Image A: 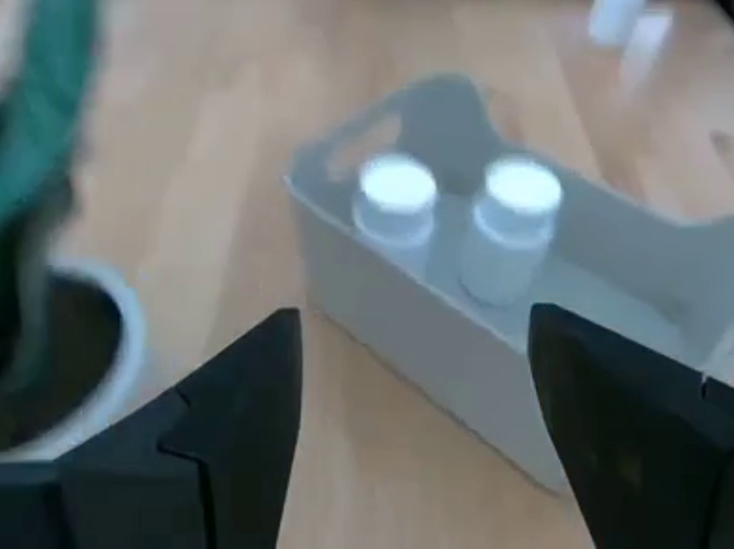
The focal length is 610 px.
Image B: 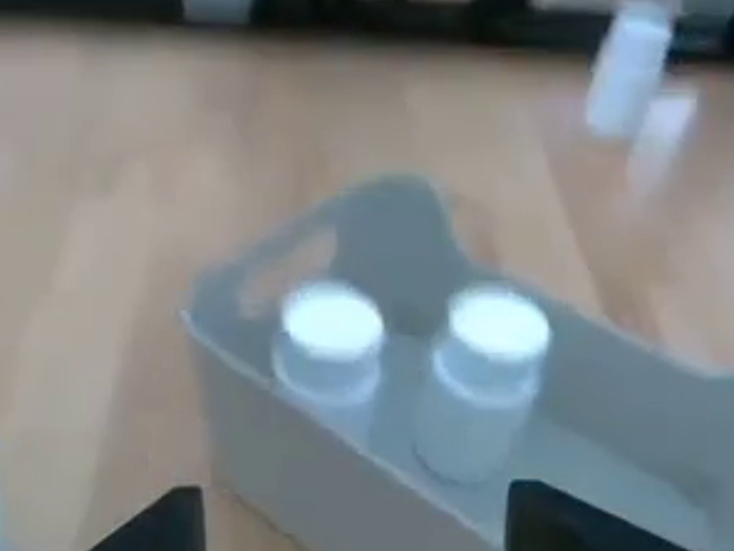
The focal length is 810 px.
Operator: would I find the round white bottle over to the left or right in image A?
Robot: right
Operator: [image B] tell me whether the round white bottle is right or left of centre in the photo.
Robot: right
